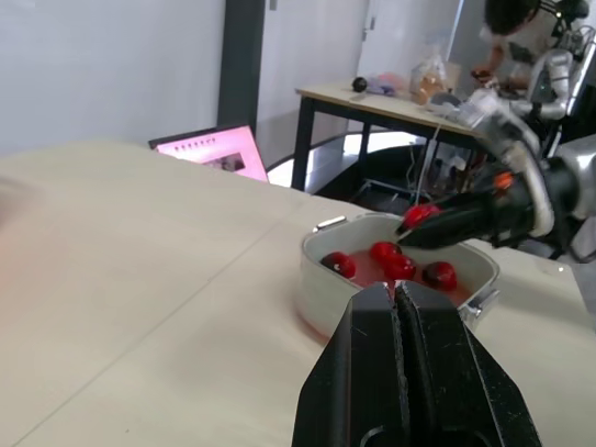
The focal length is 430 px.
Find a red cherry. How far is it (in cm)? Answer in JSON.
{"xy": [340, 263], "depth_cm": 38.6}
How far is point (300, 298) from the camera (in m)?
0.375
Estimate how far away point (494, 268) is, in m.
0.369
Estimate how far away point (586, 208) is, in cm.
34.0
